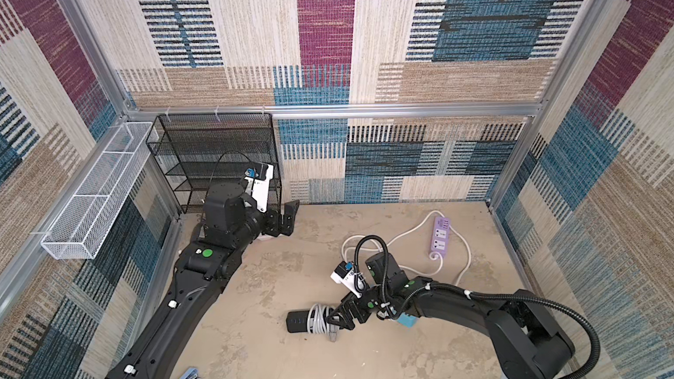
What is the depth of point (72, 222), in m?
0.71
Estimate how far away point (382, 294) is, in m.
0.72
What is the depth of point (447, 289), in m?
0.63
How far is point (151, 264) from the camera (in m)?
1.11
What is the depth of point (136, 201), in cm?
102.2
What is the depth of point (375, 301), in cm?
78.2
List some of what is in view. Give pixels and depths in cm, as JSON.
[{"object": "white wire mesh basket", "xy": [82, 228], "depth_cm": 72.0}, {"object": "black wire mesh shelf", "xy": [198, 154], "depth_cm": 110.2}]
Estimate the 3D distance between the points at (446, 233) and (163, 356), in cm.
93.7
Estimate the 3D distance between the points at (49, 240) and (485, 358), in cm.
104.2
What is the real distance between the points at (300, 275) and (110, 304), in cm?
52.4
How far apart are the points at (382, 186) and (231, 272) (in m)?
0.81
